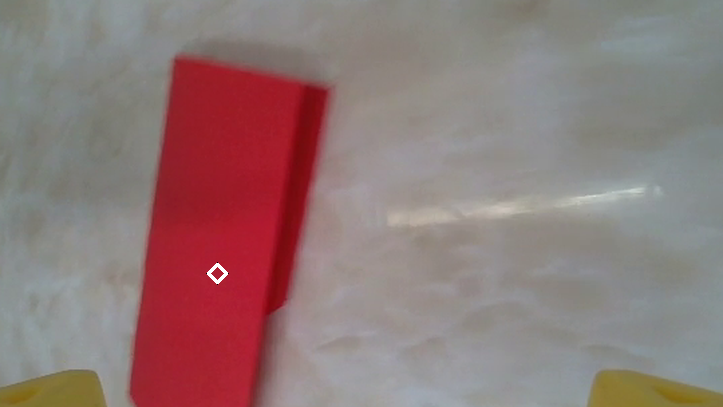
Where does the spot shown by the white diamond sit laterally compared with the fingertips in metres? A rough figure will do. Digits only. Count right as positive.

-0.05

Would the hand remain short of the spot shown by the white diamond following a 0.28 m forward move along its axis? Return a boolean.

False

